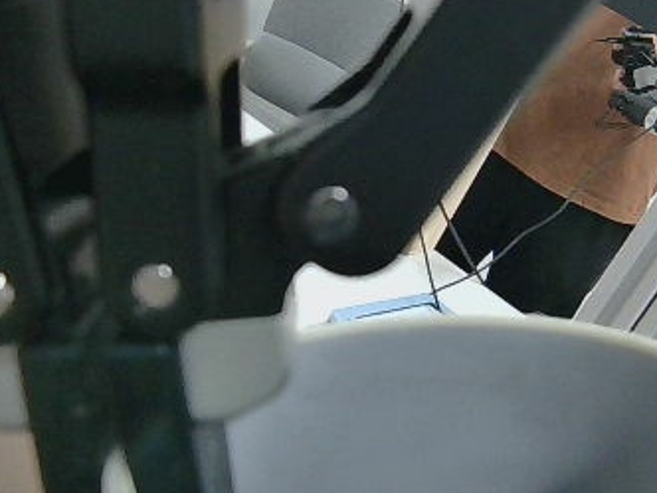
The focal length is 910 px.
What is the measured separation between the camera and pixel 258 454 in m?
0.153

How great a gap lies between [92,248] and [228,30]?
0.030m

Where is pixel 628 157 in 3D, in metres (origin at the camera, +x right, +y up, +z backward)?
(0.511, 0.152, -1.538)

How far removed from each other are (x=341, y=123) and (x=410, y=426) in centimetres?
7.8

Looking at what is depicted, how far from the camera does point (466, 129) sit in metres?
0.096

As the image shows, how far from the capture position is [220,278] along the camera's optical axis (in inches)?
4.21

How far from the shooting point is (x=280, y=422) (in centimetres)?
15.5

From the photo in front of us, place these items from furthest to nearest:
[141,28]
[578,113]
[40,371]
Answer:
1. [578,113]
2. [40,371]
3. [141,28]

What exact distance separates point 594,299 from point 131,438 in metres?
0.455

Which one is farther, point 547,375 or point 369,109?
point 547,375

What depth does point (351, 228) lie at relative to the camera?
0.335 ft

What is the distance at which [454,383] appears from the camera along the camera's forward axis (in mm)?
160

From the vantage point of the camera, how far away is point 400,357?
15.9cm

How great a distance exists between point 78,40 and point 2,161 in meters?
0.018

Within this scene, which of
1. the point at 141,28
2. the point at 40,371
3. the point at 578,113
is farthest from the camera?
the point at 578,113

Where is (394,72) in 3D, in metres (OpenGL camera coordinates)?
(0.007, 0.018, -0.094)

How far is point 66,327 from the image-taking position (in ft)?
0.361

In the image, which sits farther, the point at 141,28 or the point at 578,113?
the point at 578,113

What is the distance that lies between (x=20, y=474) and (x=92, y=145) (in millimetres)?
444

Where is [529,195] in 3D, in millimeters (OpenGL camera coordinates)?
(358, 92, -1615)

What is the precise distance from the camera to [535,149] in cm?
158.5

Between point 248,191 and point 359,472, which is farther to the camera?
point 359,472

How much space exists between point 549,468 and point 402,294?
3.359 feet
